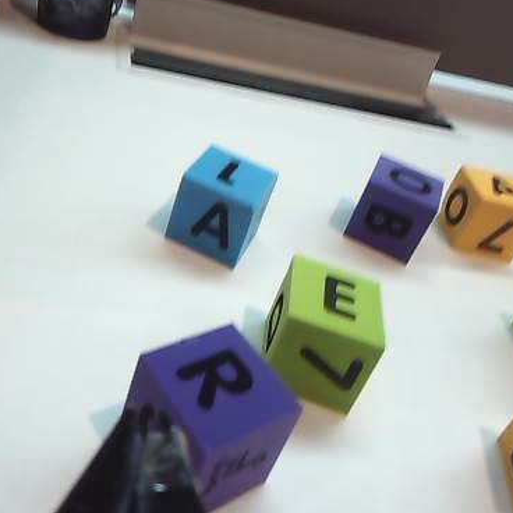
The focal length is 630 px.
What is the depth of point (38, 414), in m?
0.286
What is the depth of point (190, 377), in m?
0.259
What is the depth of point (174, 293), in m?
0.375
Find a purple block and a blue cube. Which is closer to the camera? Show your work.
Purple block: pixel (396, 208), depth ≈ 44.8 cm
Blue cube: pixel (223, 194), depth ≈ 38.5 cm
Comparison: 38.5 < 44.8
Closer: blue cube
